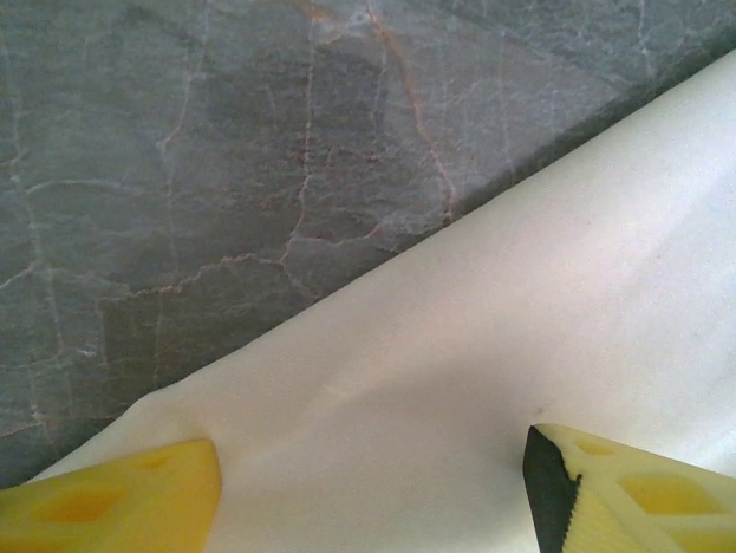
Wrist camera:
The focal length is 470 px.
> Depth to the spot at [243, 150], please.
The depth is 0.077 m.
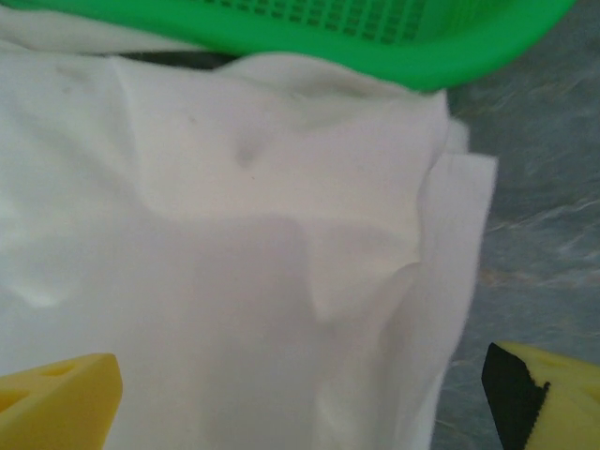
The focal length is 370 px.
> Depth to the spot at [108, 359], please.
The depth is 0.090 m.
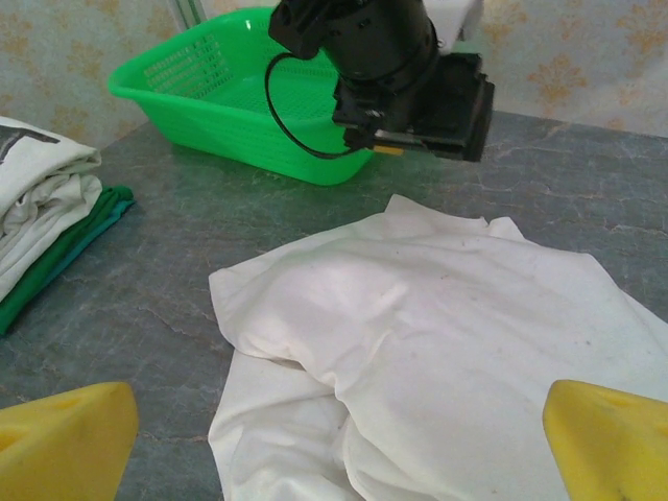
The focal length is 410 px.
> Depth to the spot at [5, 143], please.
The depth is 0.427 m.
